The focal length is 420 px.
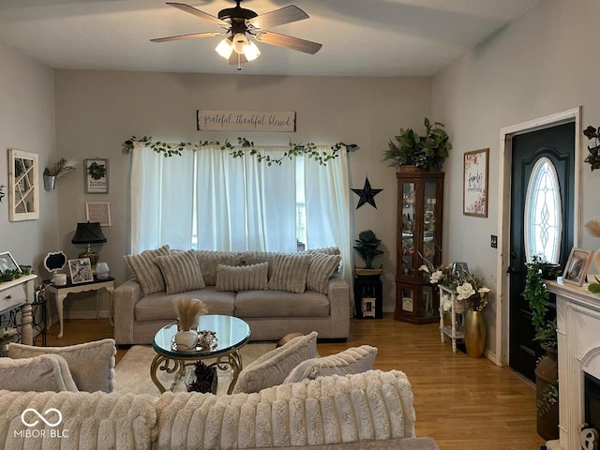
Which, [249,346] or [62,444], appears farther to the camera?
[249,346]

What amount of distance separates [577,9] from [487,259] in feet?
6.95

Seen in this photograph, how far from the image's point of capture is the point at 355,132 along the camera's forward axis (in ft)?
17.4

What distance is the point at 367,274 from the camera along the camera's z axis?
5117mm

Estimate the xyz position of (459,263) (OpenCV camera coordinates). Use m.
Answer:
(1.61, 0.39, 4.29)

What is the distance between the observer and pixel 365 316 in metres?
5.16

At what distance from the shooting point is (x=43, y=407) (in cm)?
128

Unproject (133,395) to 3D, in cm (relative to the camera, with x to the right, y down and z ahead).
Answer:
(-53, 54, 135)

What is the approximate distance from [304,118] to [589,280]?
365cm

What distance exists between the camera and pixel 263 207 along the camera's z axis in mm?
5203

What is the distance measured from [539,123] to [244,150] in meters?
3.18

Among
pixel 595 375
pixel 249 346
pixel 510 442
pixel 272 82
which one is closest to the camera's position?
pixel 595 375

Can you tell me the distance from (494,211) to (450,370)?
1.47 meters

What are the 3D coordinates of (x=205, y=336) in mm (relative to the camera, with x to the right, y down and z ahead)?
(-658, 776, 2965)

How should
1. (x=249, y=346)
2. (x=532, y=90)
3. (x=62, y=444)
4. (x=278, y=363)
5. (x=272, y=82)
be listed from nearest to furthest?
1. (x=62, y=444)
2. (x=278, y=363)
3. (x=532, y=90)
4. (x=249, y=346)
5. (x=272, y=82)

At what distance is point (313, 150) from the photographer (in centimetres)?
521

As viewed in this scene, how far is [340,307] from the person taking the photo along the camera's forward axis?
4.29 metres

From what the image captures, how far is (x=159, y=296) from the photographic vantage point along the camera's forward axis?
4.26 metres

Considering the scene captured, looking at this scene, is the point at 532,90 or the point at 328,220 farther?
the point at 328,220

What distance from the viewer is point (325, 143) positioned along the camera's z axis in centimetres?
527

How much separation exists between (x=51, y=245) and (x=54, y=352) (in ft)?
12.1

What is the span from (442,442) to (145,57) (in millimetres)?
4434

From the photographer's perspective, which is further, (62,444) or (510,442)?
(510,442)
